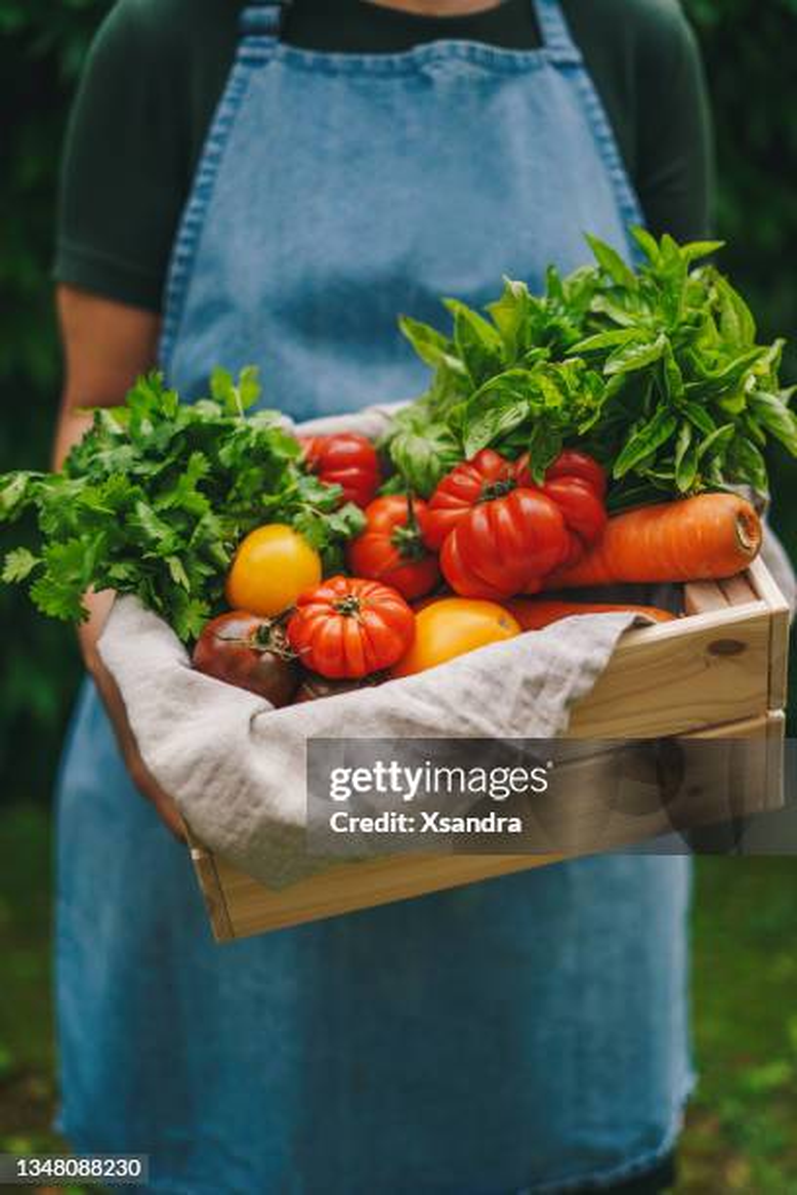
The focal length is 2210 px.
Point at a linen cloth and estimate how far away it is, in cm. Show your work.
Pixel: (268, 742)
Edges: (143, 754), (600, 672)
Size in the image = √((600 - 143)² + (754 - 672)²) = 464 px
Physical size ≈ 25.6 cm
Distance = focal length · physical size / size in the image = 2210 · 25.6 / 464 = 121.9 cm
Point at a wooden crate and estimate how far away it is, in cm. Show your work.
Pixel: (624, 701)
Edges: (219, 936), (788, 637)
Size in the image = √((788 - 219)² + (936 - 637)²) = 643 px
Physical size ≈ 37.0 cm
Distance = focal length · physical size / size in the image = 2210 · 37.0 / 643 = 127.2 cm
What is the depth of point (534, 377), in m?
1.293
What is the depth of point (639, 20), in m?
1.570
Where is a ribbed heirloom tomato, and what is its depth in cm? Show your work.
Pixel: (514, 522)
Edges: (430, 545), (604, 489)
Size in the image = √((604 - 430)² + (545 - 489)²) = 183 px
Physical size ≈ 10.9 cm
Distance = focal length · physical size / size in the image = 2210 · 10.9 / 183 = 131.6 cm
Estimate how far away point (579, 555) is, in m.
1.338
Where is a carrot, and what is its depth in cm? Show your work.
Pixel: (671, 543)
Edges: (547, 578), (760, 524)
Size in the image = √((760 - 547)² + (578 - 524)²) = 220 px
Physical size ≈ 12.8 cm
Distance = focal length · physical size / size in the image = 2210 · 12.8 / 220 = 128.6 cm
